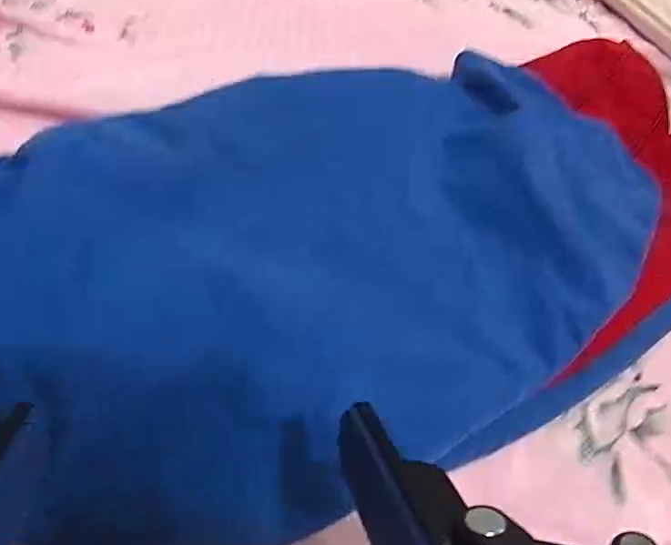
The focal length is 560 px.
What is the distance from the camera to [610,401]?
0.686ft

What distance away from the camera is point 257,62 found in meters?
0.312

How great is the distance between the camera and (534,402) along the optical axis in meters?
0.190

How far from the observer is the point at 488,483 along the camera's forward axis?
178mm

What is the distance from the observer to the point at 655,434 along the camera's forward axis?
7.97 inches

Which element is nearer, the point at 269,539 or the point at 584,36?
the point at 269,539

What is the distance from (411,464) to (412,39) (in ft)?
1.160

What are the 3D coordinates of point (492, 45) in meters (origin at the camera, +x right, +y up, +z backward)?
(0.136, 0.180, -0.420)

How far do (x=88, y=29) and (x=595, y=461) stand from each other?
0.343 meters

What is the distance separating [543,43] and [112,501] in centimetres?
49.7

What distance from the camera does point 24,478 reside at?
0.088 meters

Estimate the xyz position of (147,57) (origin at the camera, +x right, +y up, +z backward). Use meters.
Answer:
(-0.102, 0.124, -0.289)

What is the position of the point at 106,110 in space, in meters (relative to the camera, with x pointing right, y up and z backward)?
(-0.111, 0.082, -0.254)

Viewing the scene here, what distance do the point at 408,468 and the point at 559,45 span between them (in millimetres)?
493

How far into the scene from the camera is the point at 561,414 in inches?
7.85

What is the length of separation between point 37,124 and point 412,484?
241 millimetres

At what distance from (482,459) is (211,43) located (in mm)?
271

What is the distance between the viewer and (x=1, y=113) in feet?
0.773

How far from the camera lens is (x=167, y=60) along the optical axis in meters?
0.292
